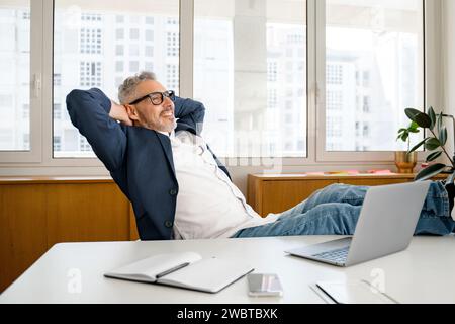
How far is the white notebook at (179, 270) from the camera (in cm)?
85.0
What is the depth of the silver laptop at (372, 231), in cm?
98.1
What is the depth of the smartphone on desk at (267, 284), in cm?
78.4
